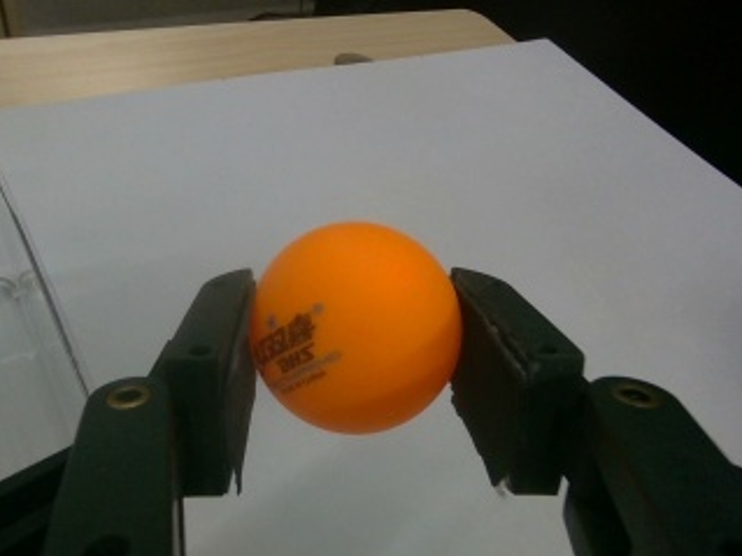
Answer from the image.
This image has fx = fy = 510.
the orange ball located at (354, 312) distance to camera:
7.0 cm
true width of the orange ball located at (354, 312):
3.4 cm
